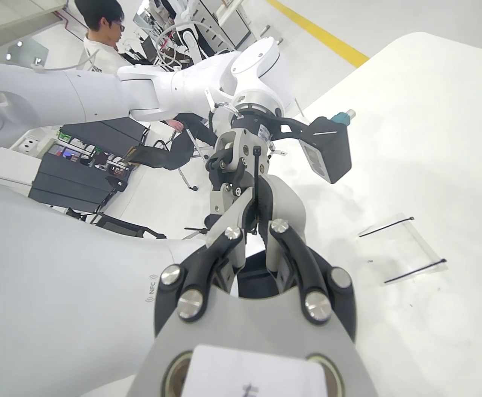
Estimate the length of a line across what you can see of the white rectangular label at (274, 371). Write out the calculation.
Actual size ~ 3.6 cm
Endpoints: (188, 371), (323, 371)
Apparent size = 323 - 188 = 135 px
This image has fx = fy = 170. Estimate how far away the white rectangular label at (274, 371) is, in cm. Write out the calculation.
Distance from the camera = focal length * actual size / apparent size = 170 * 3.6 / 135 = 4.5 cm
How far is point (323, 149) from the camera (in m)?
0.14
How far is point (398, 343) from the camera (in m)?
0.26
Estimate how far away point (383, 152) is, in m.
0.38
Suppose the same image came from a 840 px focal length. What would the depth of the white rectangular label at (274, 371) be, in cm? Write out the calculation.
Distance from the camera = focal length * actual size / apparent size = 840 * 3.6 / 135 = 22.4 cm
